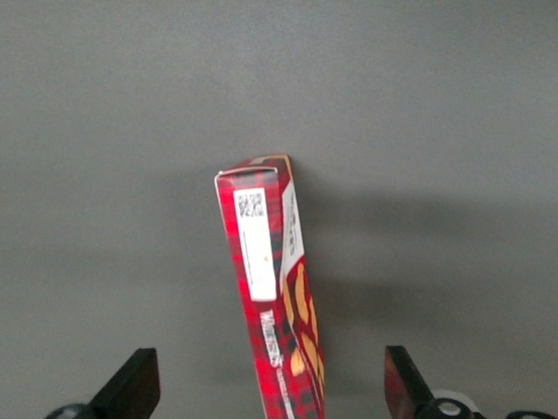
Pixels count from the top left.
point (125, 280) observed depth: 376 mm
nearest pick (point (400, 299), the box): the box
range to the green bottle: not in this picture
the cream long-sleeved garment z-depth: no cream long-sleeved garment visible
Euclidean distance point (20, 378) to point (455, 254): 458 mm
